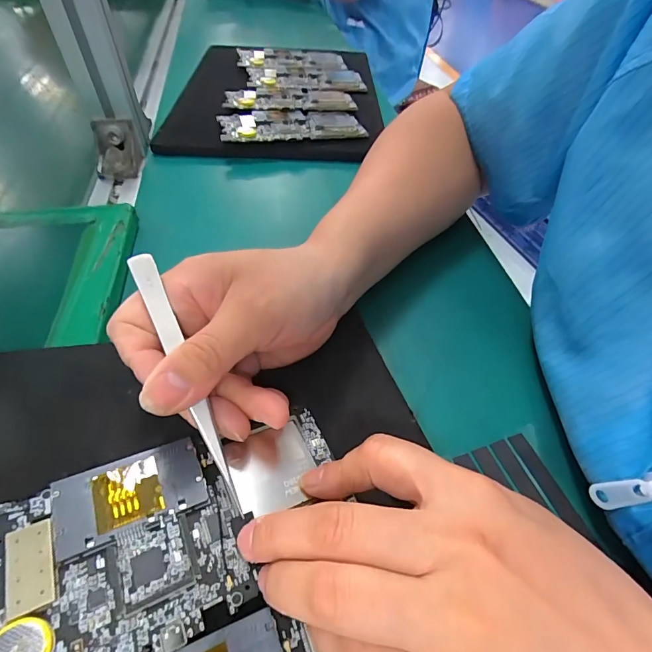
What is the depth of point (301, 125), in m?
0.43
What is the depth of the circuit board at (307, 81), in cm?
52.7
